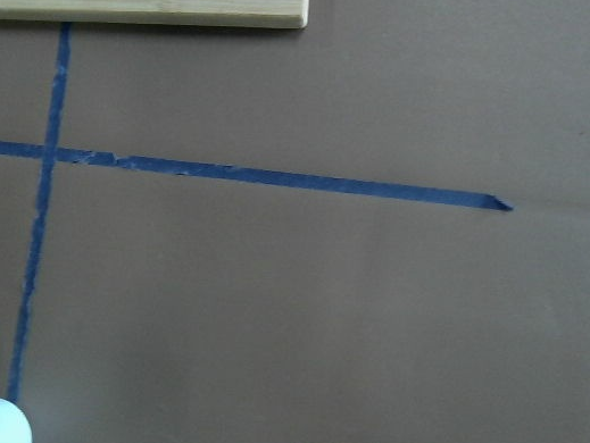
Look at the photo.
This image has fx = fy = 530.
### How far is the spot at x=550, y=226 from the spot at x=457, y=14?
A. 16 cm B. 9 cm
A

### What's the z-distance of the spot at x=457, y=14 from the camera?
A. 36 cm B. 25 cm
A

### Please compute the straight-line distance between the spot at x=86, y=258 and the spot at x=19, y=244.
A. 5 cm B. 10 cm
A

### Let me know the depth of the spot at x=233, y=398.
A. 35 cm B. 61 cm
A

### Depth reading at the spot at x=19, y=244?
A. 24 cm B. 16 cm C. 37 cm D. 10 cm
C

### What's the depth of the spot at x=550, y=226 in this frame?
A. 35 cm B. 71 cm
A

